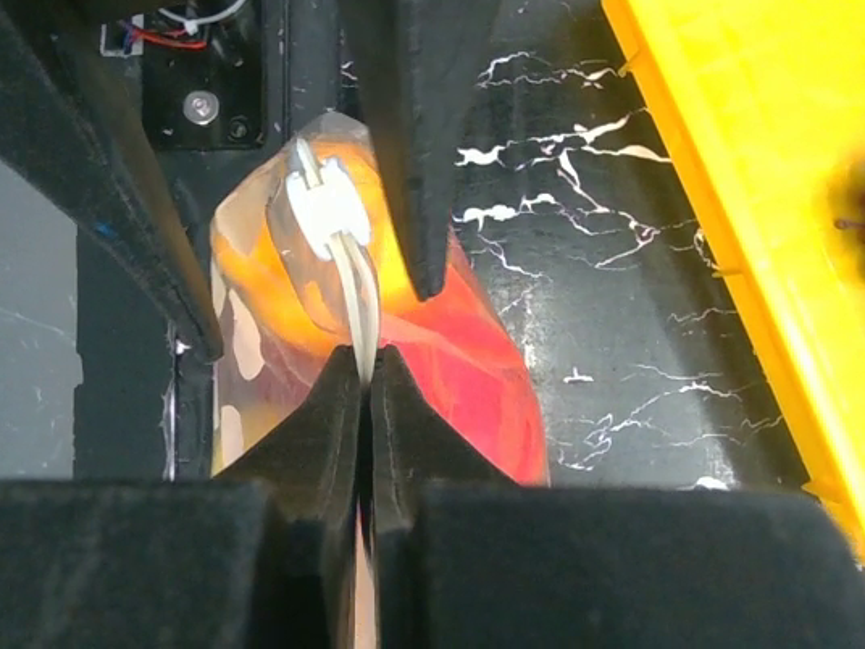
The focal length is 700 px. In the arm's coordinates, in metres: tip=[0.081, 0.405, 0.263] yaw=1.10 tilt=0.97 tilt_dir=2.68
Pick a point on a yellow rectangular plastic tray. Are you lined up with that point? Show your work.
Yellow rectangular plastic tray: at (833, 2)
Where the gripper would land if lowered straight down: (373, 346)
Gap right in the picture ≈ 0.267 m
Gap up in the picture ≈ 0.196 m
Picture right, in the arm's axes = (cos(yaw), sin(yaw)) = (cos(1.10), sin(1.10)) = (0.454, 0.891)
Picture up, in the arm's axes = (-sin(yaw), cos(yaw)) = (-0.891, 0.454)
Move = gap right * picture right + gap up * picture up = 0.267 * (0.454, 0.891) + 0.196 * (-0.891, 0.454) = (-0.053, 0.327) m
Goal = tip + move = (0.081, 0.405) + (-0.053, 0.327) = (0.028, 0.732) m
Distance to move = sqrt((-0.053)^2 + 0.327^2) = 0.331 m
Lined up (within 0.02 m)? 0.331 >= 0.02, so no
